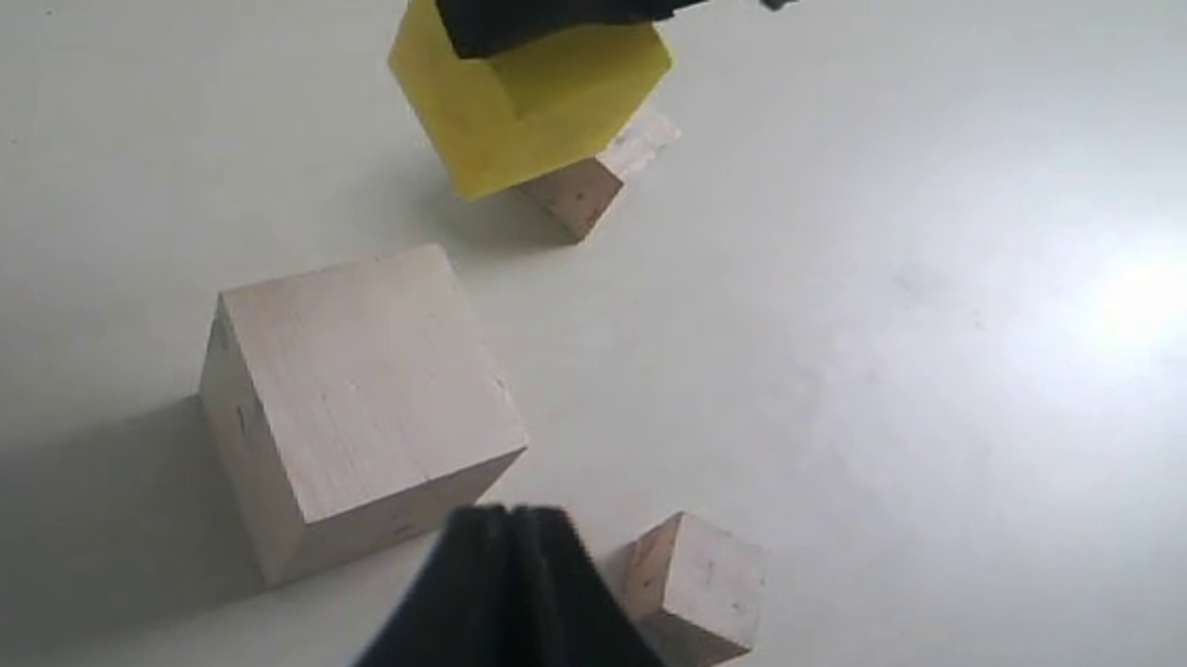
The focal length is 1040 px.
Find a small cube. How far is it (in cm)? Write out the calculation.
Pixel: (695, 577)
Opposite edges: (626, 581), (758, 611)
Apparent size = √((758 - 626)² + (611 - 581)²) = 135 px
Physical size ≈ 5.0 cm
Depth = focal length · physical size / apparent size = 1040 · 5.0 / 135 = 38.5 cm
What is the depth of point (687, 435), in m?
0.459
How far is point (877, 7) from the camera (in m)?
0.667
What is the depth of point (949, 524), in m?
0.482
